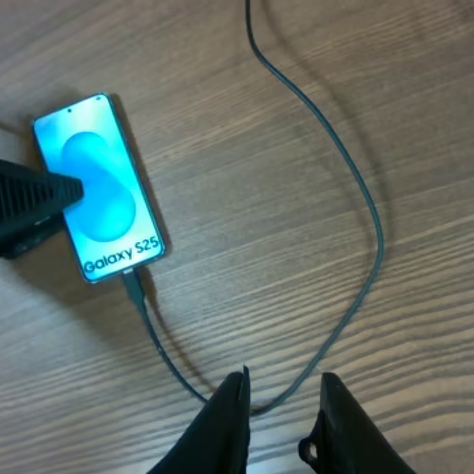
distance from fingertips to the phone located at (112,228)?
From the fingertips, the distance to the phone located at (112,228) comes to 28.9 centimetres.

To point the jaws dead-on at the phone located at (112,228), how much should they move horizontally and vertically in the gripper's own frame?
To line the gripper up with the phone located at (112,228) in its own frame, it should move 14.0 centimetres left and 6.7 centimetres down.

